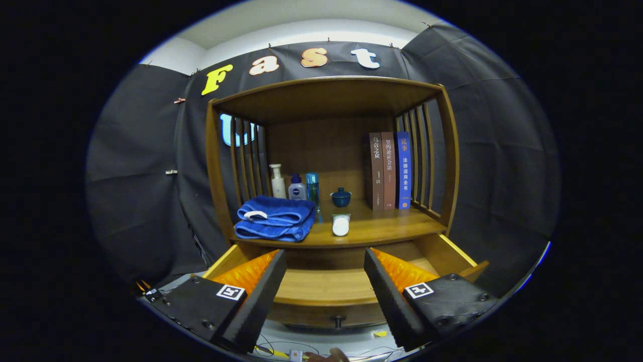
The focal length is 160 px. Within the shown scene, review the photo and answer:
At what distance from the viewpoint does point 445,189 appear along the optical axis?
0.305 m

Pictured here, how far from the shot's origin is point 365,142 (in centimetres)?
50.9

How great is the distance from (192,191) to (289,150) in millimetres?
1019

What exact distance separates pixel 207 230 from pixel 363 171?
1327 mm

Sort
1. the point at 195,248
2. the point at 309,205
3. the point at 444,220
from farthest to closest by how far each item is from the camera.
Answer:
the point at 195,248 > the point at 309,205 > the point at 444,220

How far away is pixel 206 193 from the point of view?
1015mm

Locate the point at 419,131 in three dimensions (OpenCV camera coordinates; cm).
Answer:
(27.9, -18.9, 40.5)

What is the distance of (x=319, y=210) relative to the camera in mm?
533

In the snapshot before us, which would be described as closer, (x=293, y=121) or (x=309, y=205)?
(x=309, y=205)

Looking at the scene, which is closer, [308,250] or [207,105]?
[308,250]

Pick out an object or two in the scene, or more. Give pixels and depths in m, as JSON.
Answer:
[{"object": "white tube", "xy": [340, 224], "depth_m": 0.357}, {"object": "white bottle", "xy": [277, 181], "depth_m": 0.525}, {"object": "folded blue towel", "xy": [274, 218], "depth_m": 0.359}, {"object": "countertop", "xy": [382, 229], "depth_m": 0.359}, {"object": "small blue-capped bottle", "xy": [296, 188], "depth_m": 0.546}, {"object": "dark lidded cup", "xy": [341, 197], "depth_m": 0.527}]

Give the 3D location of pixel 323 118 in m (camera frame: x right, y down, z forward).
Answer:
(-0.007, -0.305, 0.586)

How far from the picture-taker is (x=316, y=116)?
0.551 metres

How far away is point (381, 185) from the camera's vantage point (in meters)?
0.471

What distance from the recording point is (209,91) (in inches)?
34.24

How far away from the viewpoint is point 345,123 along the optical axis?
59.7 cm

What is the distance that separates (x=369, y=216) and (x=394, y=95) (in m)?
0.383

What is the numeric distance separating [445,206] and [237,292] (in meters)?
0.407
